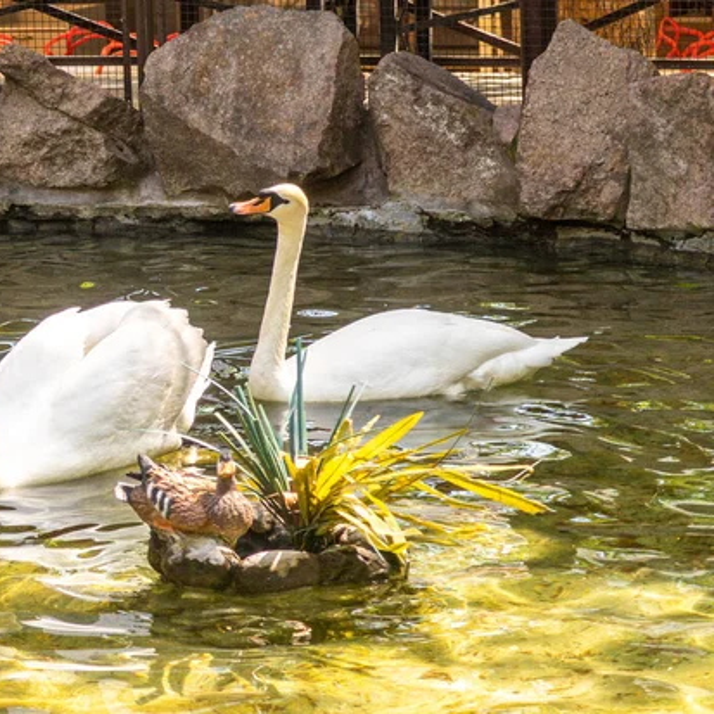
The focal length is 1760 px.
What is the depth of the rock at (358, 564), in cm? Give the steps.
Opposite edges: (318, 567), (389, 564)
Physical size ≈ 19.2 cm
Size in the image = √((389 - 318)² + (567 - 564)²) = 71 px
Distance = focal length × physical size / size in the image = 1760 × 19.2 / 71 = 475.9 cm
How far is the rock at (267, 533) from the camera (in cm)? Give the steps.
Opposite edges: (235, 544), (293, 544)
Physical size ≈ 15.7 cm
Size in the image = 293 - 235 = 58 px
Distance = focal length × physical size / size in the image = 1760 × 15.7 / 58 = 476.4 cm
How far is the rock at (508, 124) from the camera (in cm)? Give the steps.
Opposite edges: (510, 103), (504, 144)
Physical size ≈ 23.9 cm
Size in the image = √((510 - 504)² + (144 - 103)²) = 41 px
Distance = focal length × physical size / size in the image = 1760 × 23.9 / 41 = 1026.0 cm
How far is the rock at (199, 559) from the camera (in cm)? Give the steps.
Opposite edges: (147, 552), (237, 567)
Physical size ≈ 24.6 cm
Size in the image = √((237 - 147)² + (567 - 552)²) = 91 px
Distance = focal length × physical size / size in the image = 1760 × 24.6 / 91 = 475.8 cm
